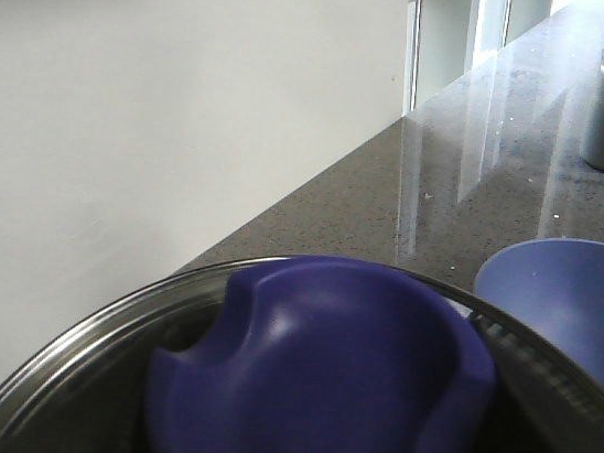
Q: Would you say the spot at [193, 41] is behind the spot at [147, 428], depth-wise, from the camera's view? (Y/N)
A: Y
Q: What distance is the spot at [400, 329] from the camera at? Answer in cm.
A: 10.4 cm
Q: Need depth of the spot at [228, 125] from the camera. Answer in cm.
A: 46.8 cm
Q: Need to know how much deeper the spot at [341, 204] is than the spot at [181, 266]. Answer in cm.
A: 8.4 cm
Q: What depth would a depth sensor at the camera report for the spot at [549, 236]? Answer in cm.
A: 51.1 cm
Q: Judging from the image, how far is the spot at [228, 125] from the spot at [181, 266]? Answer in cm.
A: 13.1 cm
